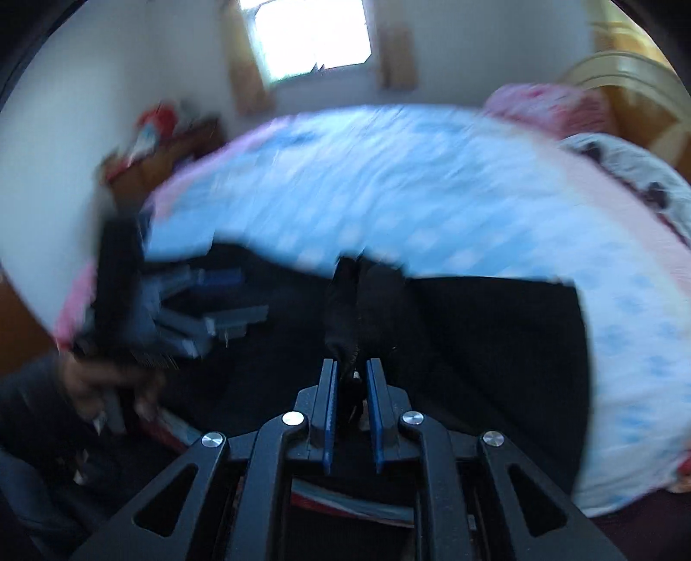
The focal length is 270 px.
The estimated distance from pixel (x=446, y=499) to the black soft-fabric pants seen at (x=475, y=345) is 14 cm.
The estimated distance from pixel (x=309, y=114) to pixel (x=285, y=209) is 214 cm.
The estimated distance from pixel (x=335, y=365) to pixel (x=534, y=146) is 81 cm.
The estimated distance from pixel (x=368, y=157) to pixel (x=162, y=108) is 257 cm.
In camera coordinates, the black soft-fabric pants seen at (x=475, y=345) has a depth of 17 cm.
